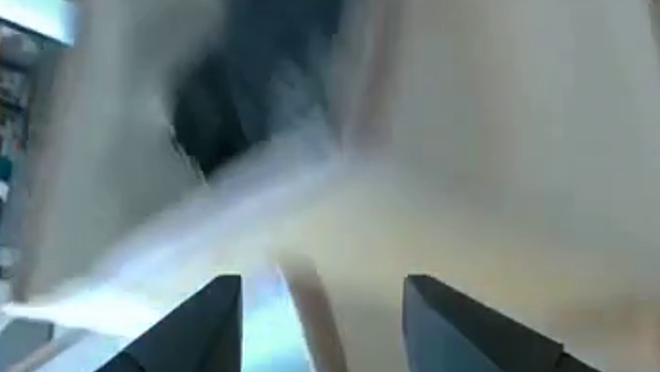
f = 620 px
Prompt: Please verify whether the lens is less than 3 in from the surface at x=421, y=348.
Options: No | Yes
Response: No

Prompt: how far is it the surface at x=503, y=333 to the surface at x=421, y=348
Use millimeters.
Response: 17 mm

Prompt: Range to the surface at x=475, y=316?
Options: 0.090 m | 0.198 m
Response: 0.090 m

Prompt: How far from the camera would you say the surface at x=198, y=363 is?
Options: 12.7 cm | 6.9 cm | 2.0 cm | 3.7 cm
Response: 6.9 cm

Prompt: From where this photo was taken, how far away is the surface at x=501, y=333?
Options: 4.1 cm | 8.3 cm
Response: 8.3 cm

